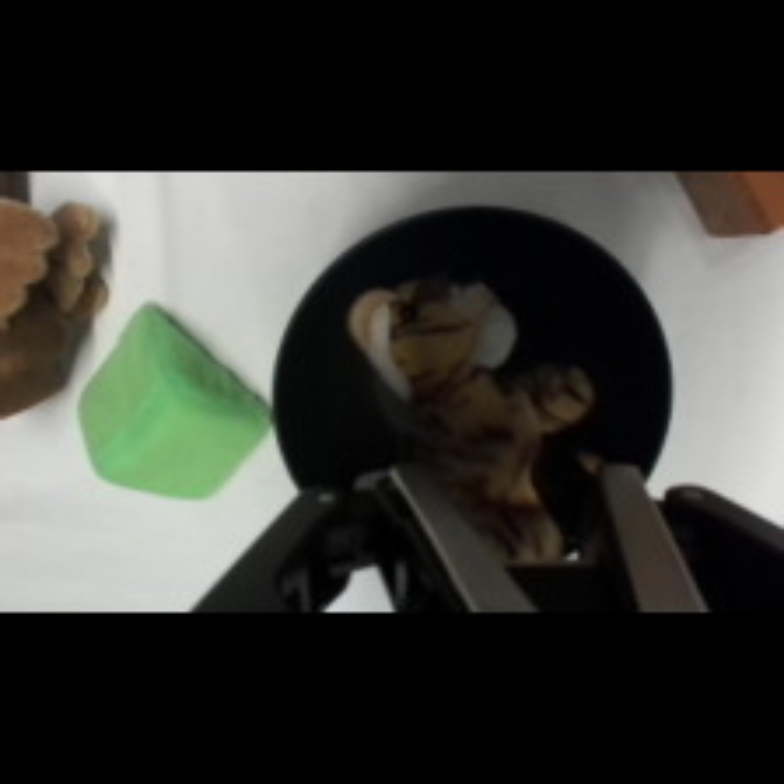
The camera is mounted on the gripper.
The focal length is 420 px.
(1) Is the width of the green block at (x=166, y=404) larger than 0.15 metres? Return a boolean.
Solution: false
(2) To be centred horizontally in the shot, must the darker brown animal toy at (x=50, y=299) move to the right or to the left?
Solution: right
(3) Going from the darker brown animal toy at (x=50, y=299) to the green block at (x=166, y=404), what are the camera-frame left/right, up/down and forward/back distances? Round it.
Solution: right 0.07 metres, down 0.06 metres, back 0.01 metres
